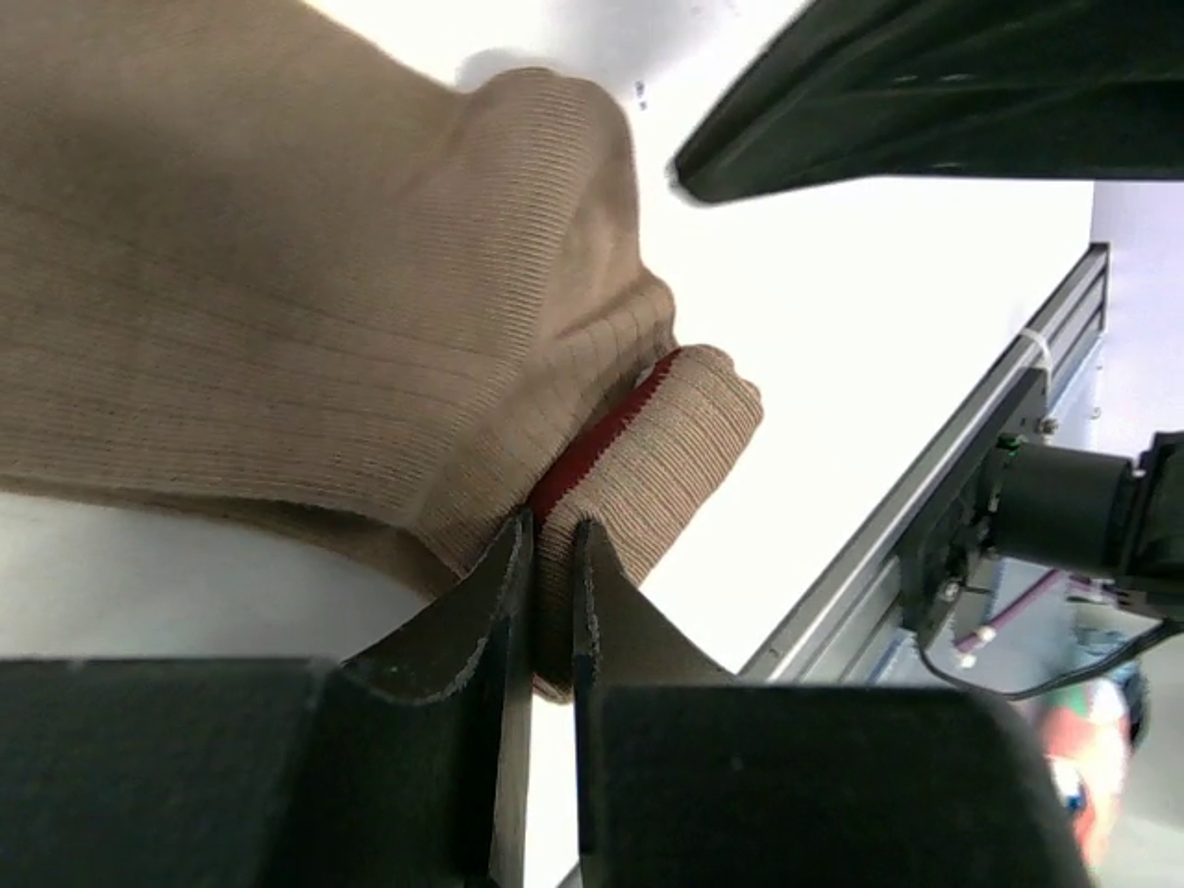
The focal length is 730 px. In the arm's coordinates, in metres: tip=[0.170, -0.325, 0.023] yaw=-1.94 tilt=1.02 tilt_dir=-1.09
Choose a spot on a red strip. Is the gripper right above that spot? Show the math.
Red strip: at (574, 467)
Spot straight below the gripper: (512, 520)
Error right in the image ≈ 0.004 m
Error up in the image ≈ 0.014 m
Image right, in the arm's axes = (cos(yaw), sin(yaw)) = (cos(-1.94), sin(-1.94)) = (-0.361, -0.933)
Image up, in the arm's axes = (-sin(yaw), cos(yaw)) = (0.933, -0.361)
Move = error right × image right + error up × image up = 0.004 × (-0.361, -0.933) + 0.014 × (0.933, -0.361) = (0.012, -0.009) m
Target = tip + move = (0.170, -0.325) + (0.012, -0.009) = (0.182, -0.334) m
Distance to move = √(0.012² + (-0.009)²) = 0.015 m
Lined up (within 0.02 m)? 0.015 < 0.02, so yes
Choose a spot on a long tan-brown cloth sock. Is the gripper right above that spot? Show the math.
Long tan-brown cloth sock: at (326, 295)
Spot straight below the gripper: (512, 520)
Error right in the image ≈ -0.042 m
Error up in the image ≈ 0.048 m
Image right, in the arm's axes = (cos(yaw), sin(yaw)) = (cos(-1.94), sin(-1.94)) = (-0.361, -0.933)
Image up, in the arm's axes = (-sin(yaw), cos(yaw)) = (0.933, -0.361)
Move = error right × image right + error up × image up = -0.042 × (-0.361, -0.933) + 0.048 × (0.933, -0.361) = (0.060, 0.022) m
Target = tip + move = (0.170, -0.325) + (0.060, 0.022) = (0.230, -0.303) m
Distance to move = √(0.060² + 0.022²) = 0.064 m
Lined up (within 0.02 m)? 0.064 ≥ 0.02, so no
